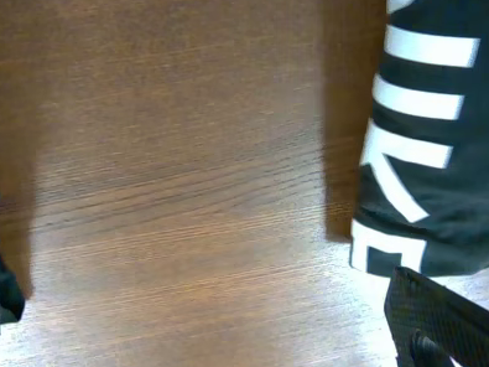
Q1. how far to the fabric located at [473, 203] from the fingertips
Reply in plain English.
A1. 0.228 m away.

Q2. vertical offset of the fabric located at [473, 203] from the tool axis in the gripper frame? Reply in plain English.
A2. The gripper should go 0.067 m down.

